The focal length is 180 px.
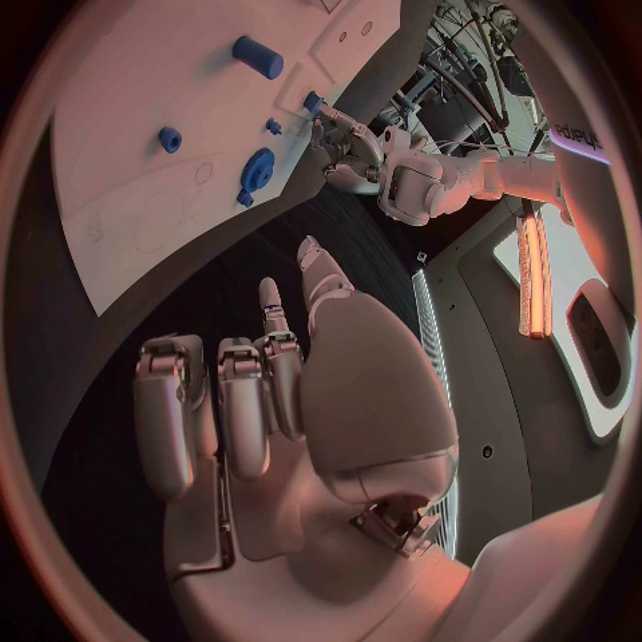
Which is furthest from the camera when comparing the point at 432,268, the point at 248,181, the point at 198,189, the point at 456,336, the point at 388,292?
the point at 432,268

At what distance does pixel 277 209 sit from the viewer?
46.5 centimetres

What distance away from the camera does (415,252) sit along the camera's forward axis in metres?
2.39

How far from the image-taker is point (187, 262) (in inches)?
9.97

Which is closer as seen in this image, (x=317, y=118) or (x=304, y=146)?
(x=317, y=118)

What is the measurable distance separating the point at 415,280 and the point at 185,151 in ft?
9.49

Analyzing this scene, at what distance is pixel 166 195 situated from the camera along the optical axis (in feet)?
0.40

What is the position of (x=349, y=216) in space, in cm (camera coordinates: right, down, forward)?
(40.0, -98.7, 196.4)

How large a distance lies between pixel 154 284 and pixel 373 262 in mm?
1914

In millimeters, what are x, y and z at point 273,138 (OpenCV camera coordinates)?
(-60, -210, 205)

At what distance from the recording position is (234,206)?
255 mm

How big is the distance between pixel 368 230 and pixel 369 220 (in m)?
0.32

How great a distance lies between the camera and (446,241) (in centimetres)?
218.1

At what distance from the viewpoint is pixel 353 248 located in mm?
1684

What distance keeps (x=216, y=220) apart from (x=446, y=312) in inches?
83.96

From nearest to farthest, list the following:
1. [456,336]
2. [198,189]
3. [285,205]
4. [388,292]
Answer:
[198,189], [285,205], [456,336], [388,292]

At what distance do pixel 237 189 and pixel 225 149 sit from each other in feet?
0.26

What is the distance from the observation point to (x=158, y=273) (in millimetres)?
194

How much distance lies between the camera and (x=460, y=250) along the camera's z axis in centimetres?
189.7

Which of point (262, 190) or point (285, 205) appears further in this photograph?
point (285, 205)

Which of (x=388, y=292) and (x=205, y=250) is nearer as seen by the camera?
(x=205, y=250)

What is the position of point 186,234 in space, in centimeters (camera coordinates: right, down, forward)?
(-16.8, -9.0, 18.9)

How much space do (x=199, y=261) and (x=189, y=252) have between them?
0.05 metres
